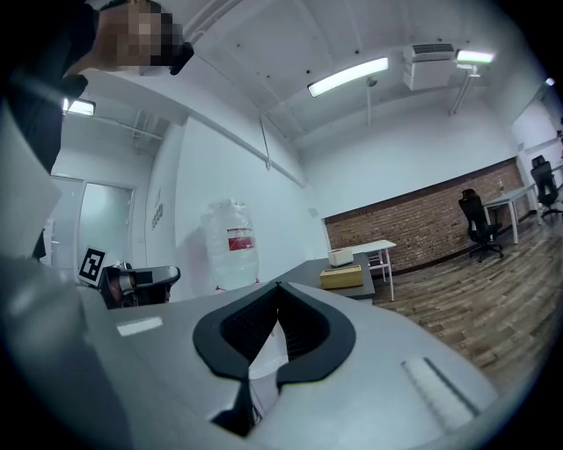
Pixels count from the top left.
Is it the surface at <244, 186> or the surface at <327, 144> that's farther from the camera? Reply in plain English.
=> Comparing the surface at <244, 186> with the surface at <327, 144>, the object at greater depth is the surface at <327, 144>.
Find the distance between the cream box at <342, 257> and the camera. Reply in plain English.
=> The distance between the lens and the cream box at <342, 257> is 1.07 m.
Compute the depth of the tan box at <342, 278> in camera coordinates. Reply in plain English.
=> The camera sees the tan box at <342, 278> at a depth of 0.63 m.
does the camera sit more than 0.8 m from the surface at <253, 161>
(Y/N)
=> Y.
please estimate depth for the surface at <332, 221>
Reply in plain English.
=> The distance between the lens and the surface at <332, 221> is 2.58 m.
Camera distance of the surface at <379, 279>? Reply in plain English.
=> The distance between the lens and the surface at <379, 279> is 2.00 m.
